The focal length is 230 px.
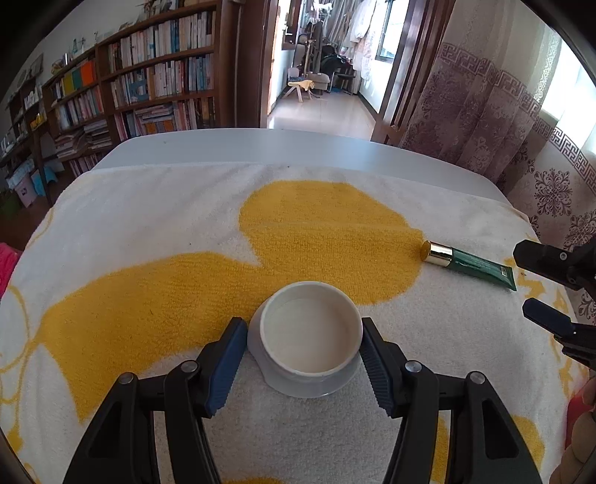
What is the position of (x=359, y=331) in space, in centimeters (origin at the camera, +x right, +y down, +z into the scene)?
(2.8, 3.4, 10.7)

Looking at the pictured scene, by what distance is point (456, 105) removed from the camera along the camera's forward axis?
318mm

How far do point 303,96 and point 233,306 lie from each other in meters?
3.539

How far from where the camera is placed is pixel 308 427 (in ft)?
0.306

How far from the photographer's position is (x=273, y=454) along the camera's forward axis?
82 mm

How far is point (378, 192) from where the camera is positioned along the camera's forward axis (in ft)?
0.741

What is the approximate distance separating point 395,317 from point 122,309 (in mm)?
181

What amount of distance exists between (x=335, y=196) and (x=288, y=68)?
3571 millimetres

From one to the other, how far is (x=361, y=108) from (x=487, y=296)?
371.0 cm

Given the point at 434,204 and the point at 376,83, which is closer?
the point at 434,204

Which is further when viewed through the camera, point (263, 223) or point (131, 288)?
point (263, 223)

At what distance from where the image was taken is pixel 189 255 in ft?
0.480

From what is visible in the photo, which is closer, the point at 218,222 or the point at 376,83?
the point at 218,222

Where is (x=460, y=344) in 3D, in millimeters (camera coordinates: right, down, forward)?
(114, 59, 128)

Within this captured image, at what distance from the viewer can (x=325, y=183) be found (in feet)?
0.728

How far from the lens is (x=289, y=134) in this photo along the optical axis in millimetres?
313

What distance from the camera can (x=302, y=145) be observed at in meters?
0.287

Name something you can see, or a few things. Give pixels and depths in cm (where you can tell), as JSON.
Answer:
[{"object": "pale table", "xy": [261, 149], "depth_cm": 26.8}, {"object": "gold cap", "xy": [439, 254], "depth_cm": 16.2}, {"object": "patterned curtain", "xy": [484, 112]}, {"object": "white ceramic bowl", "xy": [311, 335], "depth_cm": 11.2}]
